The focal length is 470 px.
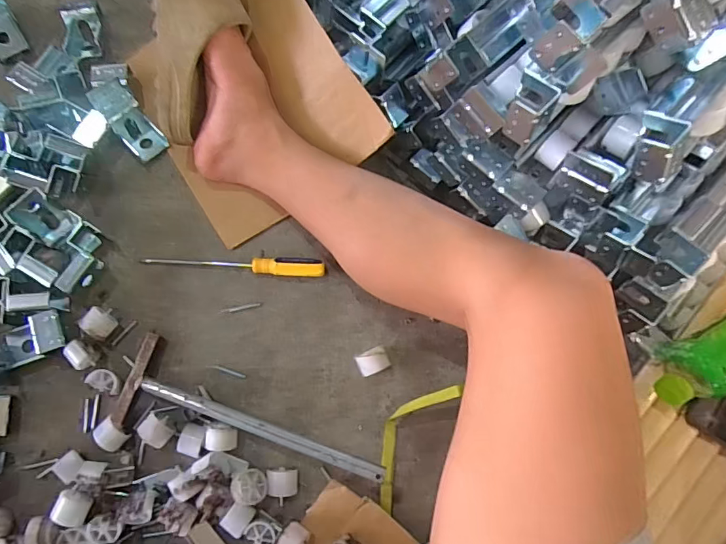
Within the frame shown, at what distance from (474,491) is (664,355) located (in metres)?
0.299

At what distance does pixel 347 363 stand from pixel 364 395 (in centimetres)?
4.2

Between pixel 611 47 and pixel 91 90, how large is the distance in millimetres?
554

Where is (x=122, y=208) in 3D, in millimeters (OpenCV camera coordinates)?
(-305, -81, 571)

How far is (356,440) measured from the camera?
548 mm

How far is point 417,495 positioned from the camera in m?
0.541

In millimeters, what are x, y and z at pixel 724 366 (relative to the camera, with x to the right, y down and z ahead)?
(369, 97, 525)

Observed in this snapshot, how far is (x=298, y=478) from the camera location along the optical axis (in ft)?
1.743

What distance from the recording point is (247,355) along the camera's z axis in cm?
55.6

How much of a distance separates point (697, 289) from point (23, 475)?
801 mm

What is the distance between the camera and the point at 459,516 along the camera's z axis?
430mm

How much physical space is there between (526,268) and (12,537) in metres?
0.579

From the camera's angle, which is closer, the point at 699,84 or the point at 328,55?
the point at 699,84

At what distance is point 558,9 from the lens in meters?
0.392

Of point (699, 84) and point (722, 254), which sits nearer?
point (699, 84)

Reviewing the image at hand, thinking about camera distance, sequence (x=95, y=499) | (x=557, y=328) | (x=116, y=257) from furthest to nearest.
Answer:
(x=116, y=257), (x=95, y=499), (x=557, y=328)

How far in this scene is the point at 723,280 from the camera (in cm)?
59.8

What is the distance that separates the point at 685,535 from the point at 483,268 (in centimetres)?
38.2

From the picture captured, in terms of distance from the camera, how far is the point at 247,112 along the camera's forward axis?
526mm

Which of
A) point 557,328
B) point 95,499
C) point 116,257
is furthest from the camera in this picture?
point 116,257

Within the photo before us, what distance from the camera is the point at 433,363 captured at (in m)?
0.575

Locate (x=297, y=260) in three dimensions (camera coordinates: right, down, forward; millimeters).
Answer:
(-81, -14, 567)

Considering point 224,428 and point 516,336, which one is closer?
point 516,336
